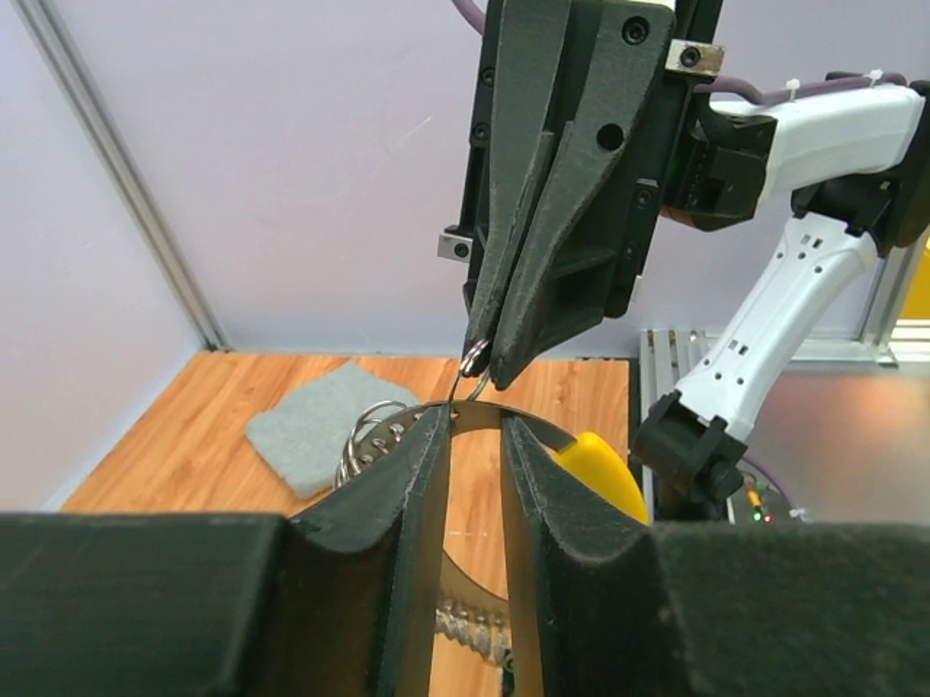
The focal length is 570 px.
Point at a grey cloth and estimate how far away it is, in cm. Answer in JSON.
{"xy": [298, 436], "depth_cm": 73.1}
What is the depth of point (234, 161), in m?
0.78
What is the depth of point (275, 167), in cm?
77.5
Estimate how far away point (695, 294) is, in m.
0.78
